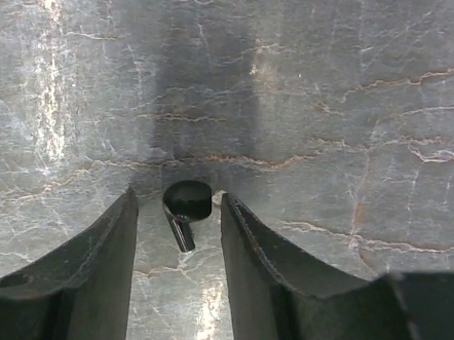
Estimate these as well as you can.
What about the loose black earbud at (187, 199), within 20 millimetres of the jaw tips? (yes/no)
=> yes
